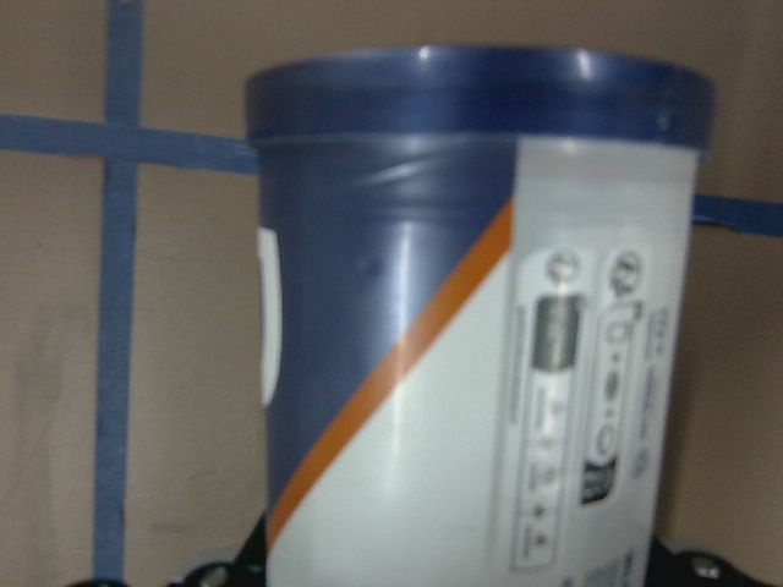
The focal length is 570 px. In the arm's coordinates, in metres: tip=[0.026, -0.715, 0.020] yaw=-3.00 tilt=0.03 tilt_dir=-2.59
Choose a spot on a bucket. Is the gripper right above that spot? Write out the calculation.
Bucket: at (477, 207)
Where the gripper would land: (430, 471)
Gap right in the picture ~ -0.001 m
Gap up in the picture ~ 0.077 m
Picture right, in the arm's axes = (cos(yaw), sin(yaw)) = (cos(-3.00), sin(-3.00)) = (-0.990, -0.141)
Picture up, in the arm's axes = (-sin(yaw), cos(yaw)) = (0.141, -0.990)
Move = gap right * picture right + gap up * picture up = -0.001 * (-0.990, -0.141) + 0.077 * (0.141, -0.990) = (0.012, -0.076) m
Goal = tip + move = (0.026, -0.715) + (0.012, -0.076) = (0.038, -0.791) m
Length of the move = sqrt(0.012**2 + (-0.076)**2) = 0.077 m
Lined up (within 0.02 m)? 0.077 >= 0.02, so no
